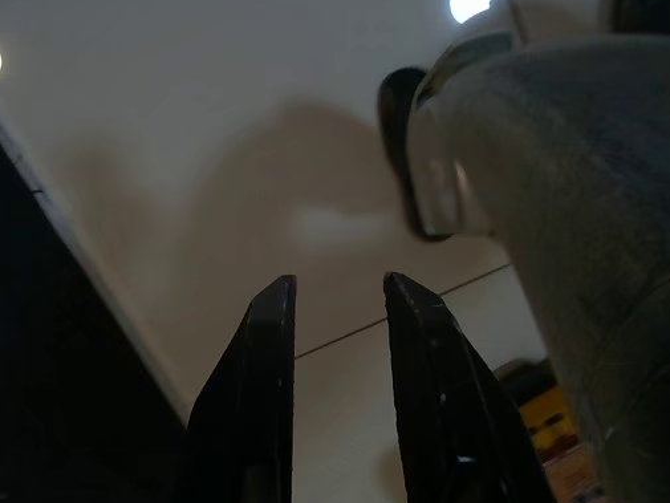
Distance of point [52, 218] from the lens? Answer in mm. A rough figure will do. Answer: approx. 616 mm
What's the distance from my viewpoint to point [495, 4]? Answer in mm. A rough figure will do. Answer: approx. 550 mm
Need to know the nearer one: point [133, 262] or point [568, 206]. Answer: point [568, 206]
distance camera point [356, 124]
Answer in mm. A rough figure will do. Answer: approx. 580 mm
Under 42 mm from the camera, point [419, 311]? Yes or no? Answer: no
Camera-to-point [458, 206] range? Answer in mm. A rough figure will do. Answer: approx. 424 mm
